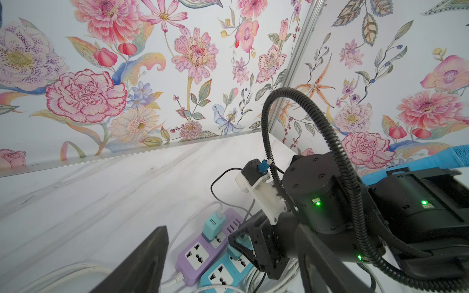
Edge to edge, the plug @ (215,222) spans 1.4in.
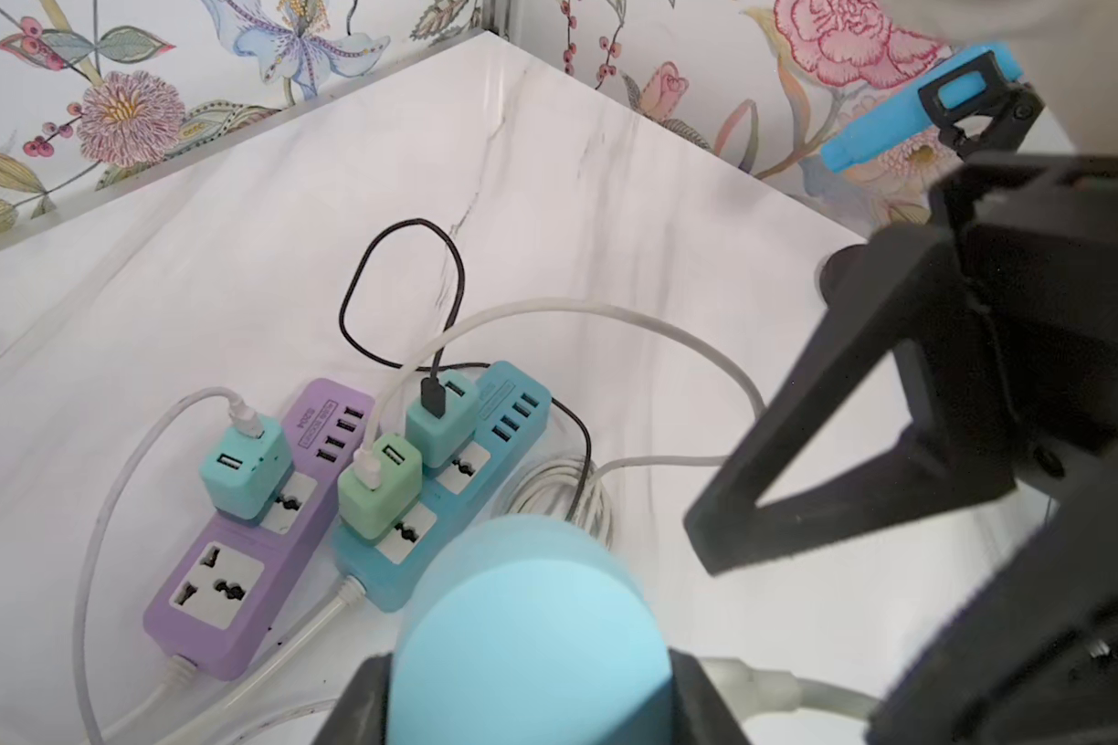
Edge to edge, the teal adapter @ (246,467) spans 1.5in.
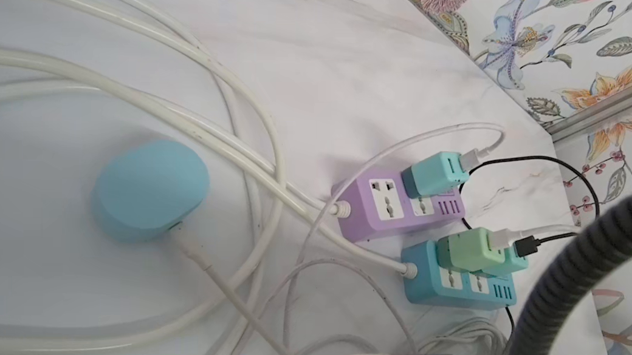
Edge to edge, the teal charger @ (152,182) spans 1.7in.
